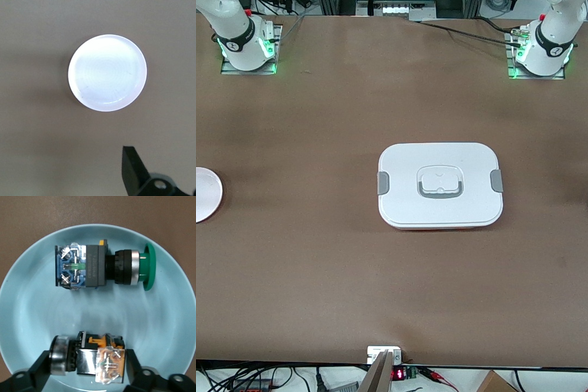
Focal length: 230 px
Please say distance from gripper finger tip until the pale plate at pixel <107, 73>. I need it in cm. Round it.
40 cm
